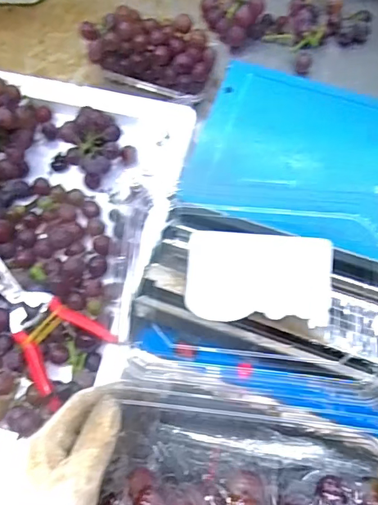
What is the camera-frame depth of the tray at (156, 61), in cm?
64.1
